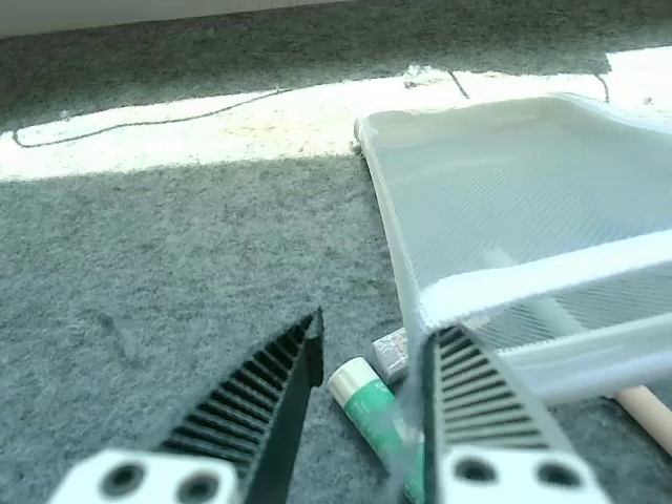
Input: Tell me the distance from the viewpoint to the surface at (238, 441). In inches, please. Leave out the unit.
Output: 3.4
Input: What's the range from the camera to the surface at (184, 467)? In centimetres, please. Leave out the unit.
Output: 7.5
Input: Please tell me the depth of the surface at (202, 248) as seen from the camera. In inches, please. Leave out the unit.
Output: 10.0
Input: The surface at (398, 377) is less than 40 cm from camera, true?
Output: yes
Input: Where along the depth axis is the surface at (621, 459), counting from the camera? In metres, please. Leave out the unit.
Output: 0.181
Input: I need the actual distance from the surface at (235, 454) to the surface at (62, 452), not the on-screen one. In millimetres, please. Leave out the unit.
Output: 149
